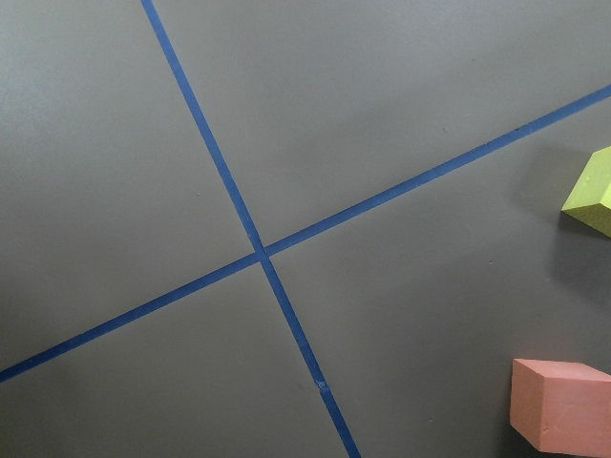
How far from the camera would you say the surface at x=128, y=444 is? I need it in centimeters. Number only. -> 41.9
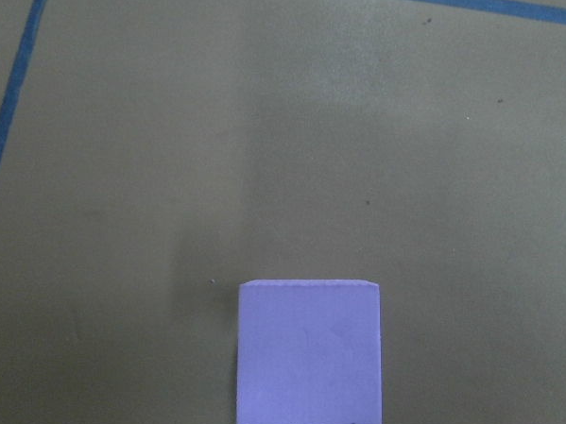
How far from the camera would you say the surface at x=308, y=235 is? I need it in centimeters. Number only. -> 25.2
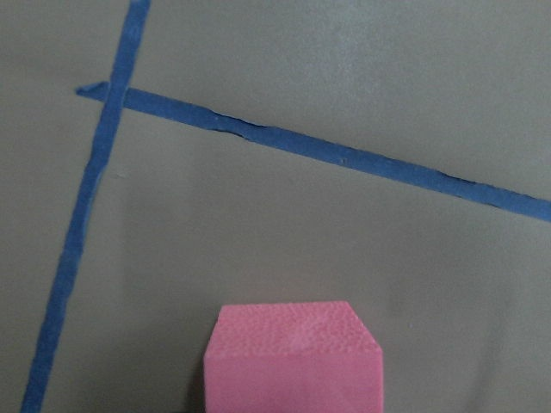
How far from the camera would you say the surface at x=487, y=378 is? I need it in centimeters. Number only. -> 19.9
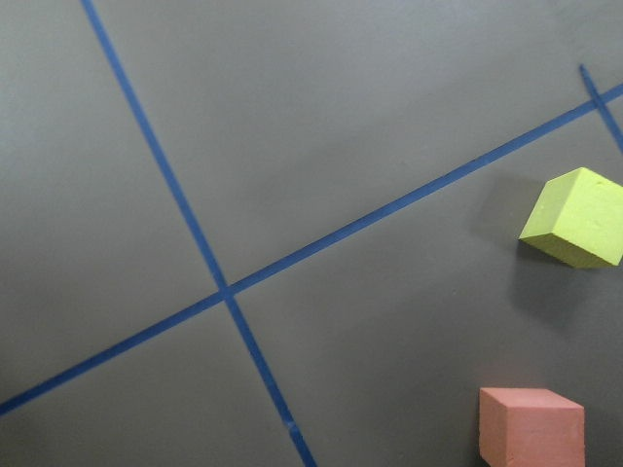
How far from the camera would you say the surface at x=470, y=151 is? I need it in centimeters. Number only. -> 43.3
